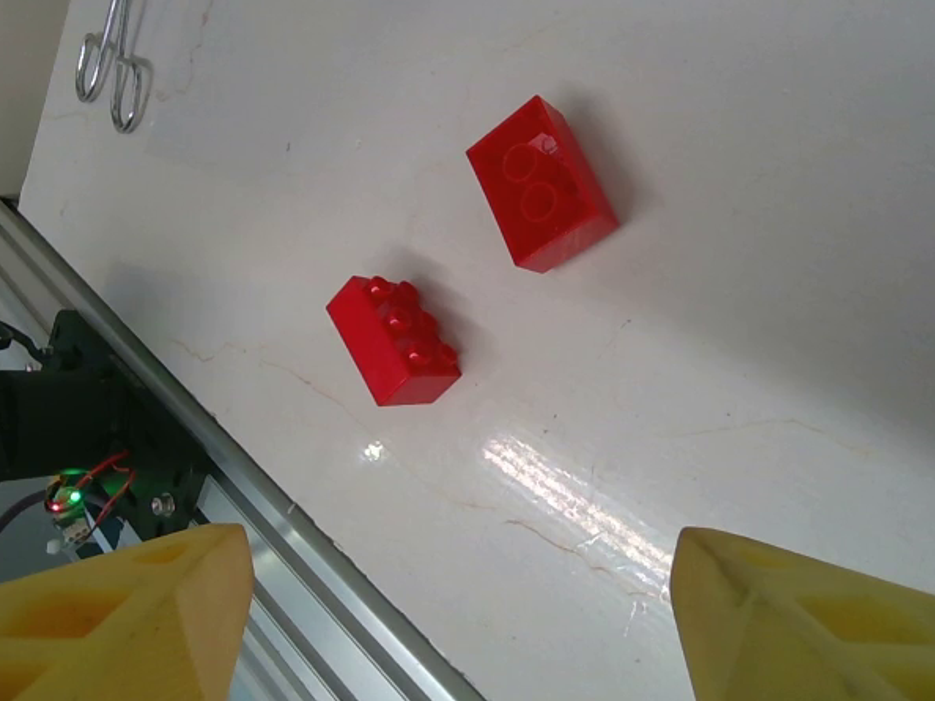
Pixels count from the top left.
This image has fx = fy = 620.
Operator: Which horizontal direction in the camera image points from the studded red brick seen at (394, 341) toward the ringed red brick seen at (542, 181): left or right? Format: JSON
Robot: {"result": "right"}
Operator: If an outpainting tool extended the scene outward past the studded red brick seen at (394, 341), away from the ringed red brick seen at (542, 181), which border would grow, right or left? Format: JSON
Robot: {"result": "left"}
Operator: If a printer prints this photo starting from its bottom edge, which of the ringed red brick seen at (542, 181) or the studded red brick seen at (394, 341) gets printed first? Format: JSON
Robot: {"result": "the studded red brick"}
